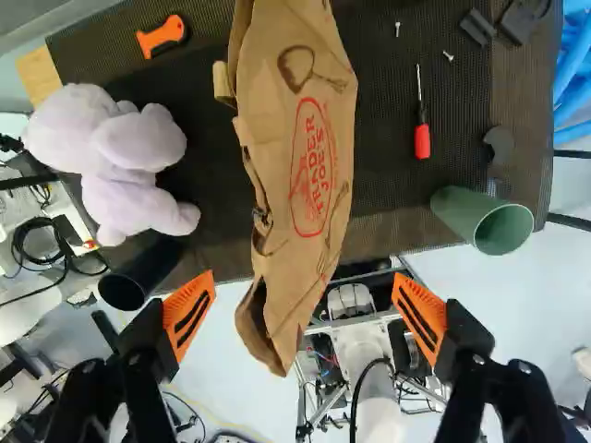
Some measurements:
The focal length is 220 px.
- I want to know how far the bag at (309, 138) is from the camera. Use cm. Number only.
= 29.5
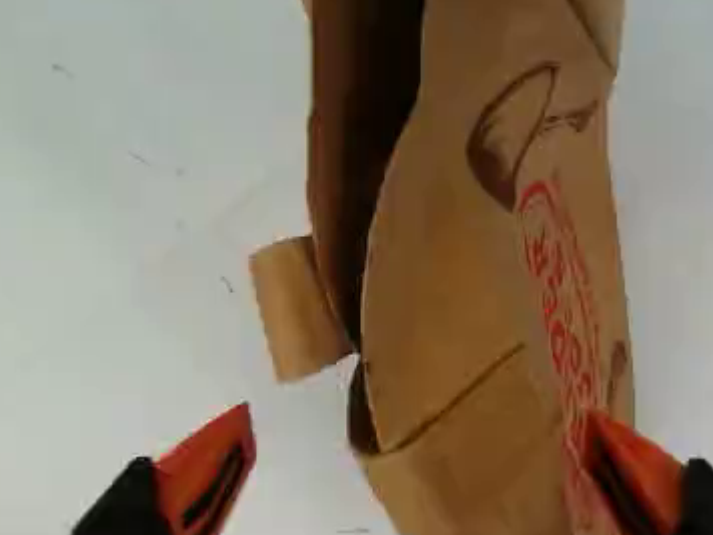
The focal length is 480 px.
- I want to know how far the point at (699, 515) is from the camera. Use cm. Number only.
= 10.6
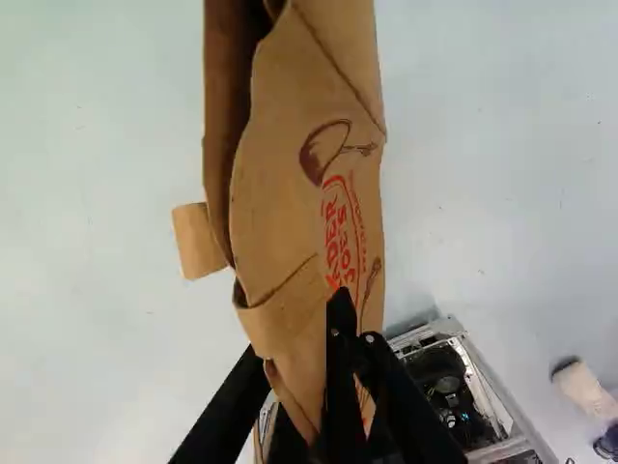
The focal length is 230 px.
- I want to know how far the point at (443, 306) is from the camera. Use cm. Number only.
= 58.1
